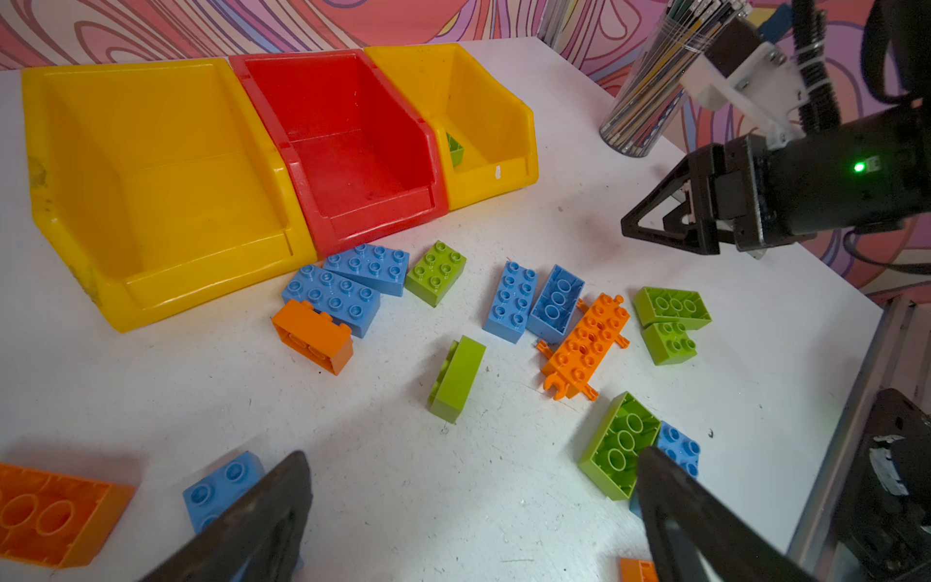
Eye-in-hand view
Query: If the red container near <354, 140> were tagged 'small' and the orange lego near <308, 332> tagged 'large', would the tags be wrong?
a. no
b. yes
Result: b.
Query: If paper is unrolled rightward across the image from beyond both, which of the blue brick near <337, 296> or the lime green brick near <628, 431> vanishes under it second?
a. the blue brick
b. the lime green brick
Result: b.
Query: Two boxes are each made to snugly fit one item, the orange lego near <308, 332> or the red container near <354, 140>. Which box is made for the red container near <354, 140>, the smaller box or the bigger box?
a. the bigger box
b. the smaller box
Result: a.
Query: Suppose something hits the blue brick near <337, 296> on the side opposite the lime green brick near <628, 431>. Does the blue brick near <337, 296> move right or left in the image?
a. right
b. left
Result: a.
